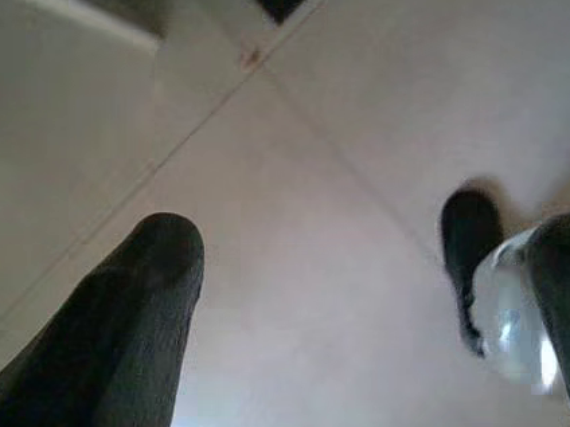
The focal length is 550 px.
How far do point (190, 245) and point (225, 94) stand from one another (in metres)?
0.571

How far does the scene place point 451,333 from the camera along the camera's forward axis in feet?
2.057

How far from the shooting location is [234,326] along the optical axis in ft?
2.238

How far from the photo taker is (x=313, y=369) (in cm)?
66.7

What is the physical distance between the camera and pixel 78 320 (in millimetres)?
69

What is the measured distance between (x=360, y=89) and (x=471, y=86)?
0.401 ft

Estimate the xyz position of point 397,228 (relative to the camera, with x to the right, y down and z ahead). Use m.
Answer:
(0.132, 0.018, 0.628)

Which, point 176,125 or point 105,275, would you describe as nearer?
point 105,275

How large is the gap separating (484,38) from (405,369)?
39.3 cm

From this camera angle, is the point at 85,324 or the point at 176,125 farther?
the point at 176,125

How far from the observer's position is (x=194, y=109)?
658 millimetres

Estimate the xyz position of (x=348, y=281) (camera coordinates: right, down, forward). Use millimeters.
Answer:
(77, 81, 646)

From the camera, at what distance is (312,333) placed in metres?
0.662

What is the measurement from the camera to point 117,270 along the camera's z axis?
0.080 meters

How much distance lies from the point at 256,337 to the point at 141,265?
0.613 metres

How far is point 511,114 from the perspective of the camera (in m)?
0.585

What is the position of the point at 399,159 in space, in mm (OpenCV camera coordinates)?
(133, -63, 618)

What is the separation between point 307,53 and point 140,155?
0.781 ft

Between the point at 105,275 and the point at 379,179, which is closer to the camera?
the point at 105,275

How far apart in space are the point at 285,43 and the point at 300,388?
1.366 ft

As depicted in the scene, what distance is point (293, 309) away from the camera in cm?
66.4
